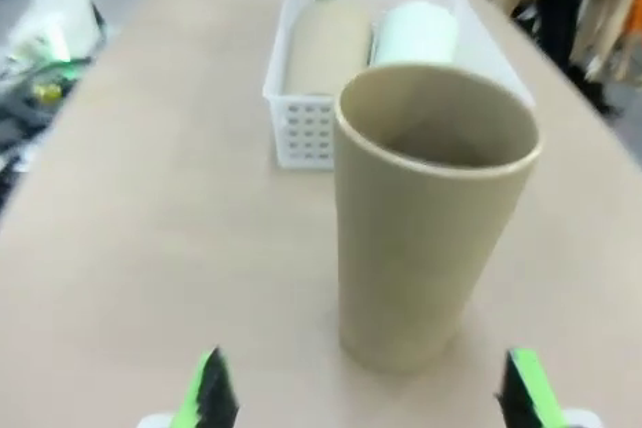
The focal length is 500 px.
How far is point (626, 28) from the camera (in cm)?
244.7
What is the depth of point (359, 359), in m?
0.283
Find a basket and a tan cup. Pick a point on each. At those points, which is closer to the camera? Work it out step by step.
Basket: pixel (300, 117), depth ≈ 36.9 cm
Tan cup: pixel (437, 146), depth ≈ 24.6 cm
Comparison: 24.6 < 36.9
Closer: tan cup
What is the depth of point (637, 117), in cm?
230.1
